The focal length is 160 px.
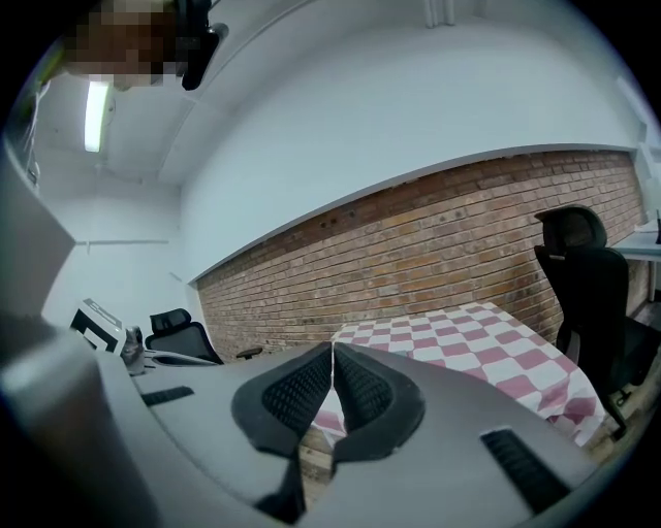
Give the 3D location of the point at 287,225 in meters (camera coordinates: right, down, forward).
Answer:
(-0.279, -0.244, 0.930)

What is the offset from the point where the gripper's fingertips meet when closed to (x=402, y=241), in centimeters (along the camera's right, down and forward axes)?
(36.3, -17.0, 65.1)

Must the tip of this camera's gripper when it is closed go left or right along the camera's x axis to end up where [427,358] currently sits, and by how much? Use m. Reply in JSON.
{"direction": "right", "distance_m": 0.295}

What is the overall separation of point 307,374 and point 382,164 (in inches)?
32.22

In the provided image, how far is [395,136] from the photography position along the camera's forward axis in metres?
0.602

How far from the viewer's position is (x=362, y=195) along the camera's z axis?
75.8 cm

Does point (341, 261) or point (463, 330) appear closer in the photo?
point (463, 330)

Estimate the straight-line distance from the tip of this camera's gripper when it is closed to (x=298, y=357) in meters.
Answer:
0.028

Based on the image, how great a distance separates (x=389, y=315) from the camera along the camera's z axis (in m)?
0.800

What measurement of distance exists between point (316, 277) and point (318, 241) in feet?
0.753

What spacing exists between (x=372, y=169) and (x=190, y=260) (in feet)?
7.787

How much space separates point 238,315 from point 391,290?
1.487m

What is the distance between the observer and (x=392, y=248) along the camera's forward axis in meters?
0.779

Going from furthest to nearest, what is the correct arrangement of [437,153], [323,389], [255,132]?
[255,132] > [437,153] > [323,389]

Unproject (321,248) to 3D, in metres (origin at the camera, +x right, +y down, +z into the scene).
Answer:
(-0.068, -0.103, 0.958)

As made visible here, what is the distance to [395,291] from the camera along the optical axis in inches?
30.90

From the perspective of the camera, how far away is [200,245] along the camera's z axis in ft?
4.869

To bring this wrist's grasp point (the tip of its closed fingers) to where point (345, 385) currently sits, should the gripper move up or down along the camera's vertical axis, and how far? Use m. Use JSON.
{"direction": "down", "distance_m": 0.023}

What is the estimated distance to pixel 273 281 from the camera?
1158 mm

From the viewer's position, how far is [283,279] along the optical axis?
1.111 m

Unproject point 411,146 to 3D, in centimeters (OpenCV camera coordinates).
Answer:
(36.5, -54.7, 57.7)

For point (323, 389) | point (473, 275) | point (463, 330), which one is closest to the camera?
point (323, 389)

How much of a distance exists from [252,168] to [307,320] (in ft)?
4.008

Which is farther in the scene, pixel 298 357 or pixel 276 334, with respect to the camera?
pixel 276 334

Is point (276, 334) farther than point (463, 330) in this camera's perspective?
Yes

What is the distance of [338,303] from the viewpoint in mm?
931

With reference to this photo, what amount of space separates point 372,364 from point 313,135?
1109mm
